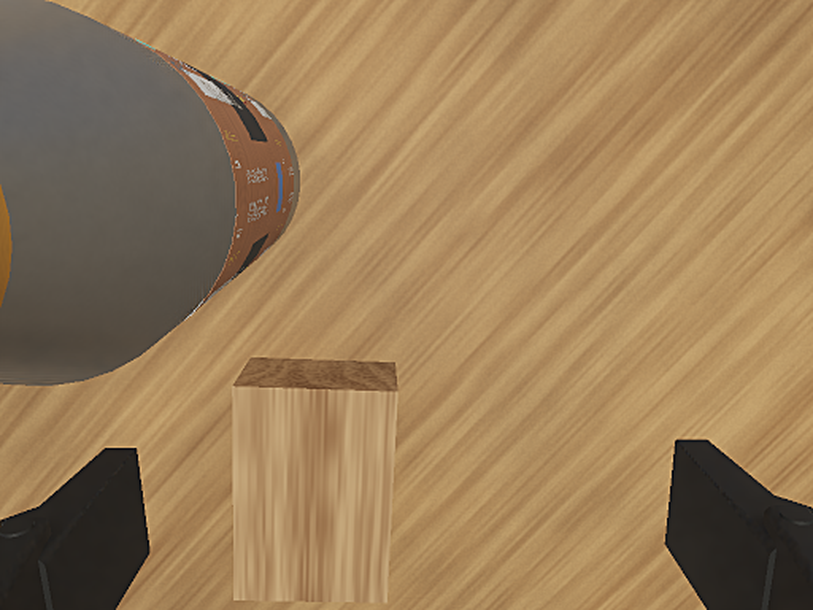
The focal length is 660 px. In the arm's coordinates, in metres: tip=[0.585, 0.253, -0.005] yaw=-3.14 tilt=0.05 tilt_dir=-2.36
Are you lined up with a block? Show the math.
Block: at (313, 480)
Going straight down, the gripper lands at: (397, 388)
Gap right in the image ≈ -0.023 m
Gap up in the image ≈ -0.016 m
Image right, in the arm's axes = (cos(yaw), sin(yaw)) = (cos(-3.14), sin(-3.14)) = (-1.000, -0.002)
Image up, in the arm's axes = (-sin(yaw), cos(yaw)) = (0.002, -1.000)
Move = gap right * image right + gap up * image up = -0.023 * (-1.000, -0.002) + (-0.016) * (0.002, -1.000) = (0.023, 0.016) m
Target = tip + move = (0.585, 0.253) + (0.023, 0.016) = (0.608, 0.269) m
Distance to move = sqrt(0.023^2 + 0.016^2) = 0.028 m
Lined up (within 0.02 m)? 0.028 >= 0.02, so no
